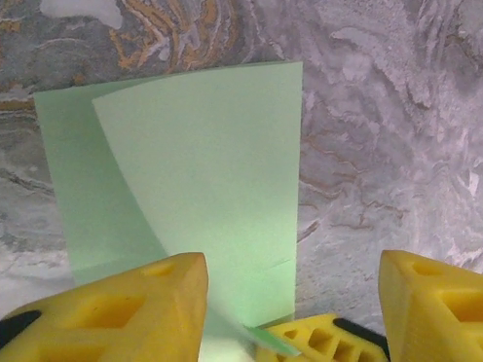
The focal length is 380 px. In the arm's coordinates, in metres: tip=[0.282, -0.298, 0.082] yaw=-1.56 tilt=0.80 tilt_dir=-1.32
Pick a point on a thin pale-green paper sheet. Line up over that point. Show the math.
Thin pale-green paper sheet: pixel (171, 164)
Spot straight below the gripper: (162, 191)
Error right in the image ~ 0.004 m
Error up in the image ~ 0.009 m
Image right, in the arm's axes = (cos(yaw), sin(yaw)) = (cos(-1.56), sin(-1.56)) = (0.011, -1.000)
Image up, in the arm's axes = (-sin(yaw), cos(yaw)) = (1.000, 0.011)
Move = error right * image right + error up * image up = 0.004 * (0.011, -1.000) + 0.009 * (1.000, 0.011) = (0.009, -0.004) m
Target = tip + move = (0.282, -0.298) + (0.009, -0.004) = (0.291, -0.302) m
Distance to move = sqrt(0.009**2 + (-0.004)**2) = 0.010 m
Lined up to begin with (within 0.02 m)? 0.010 < 0.02, so yes
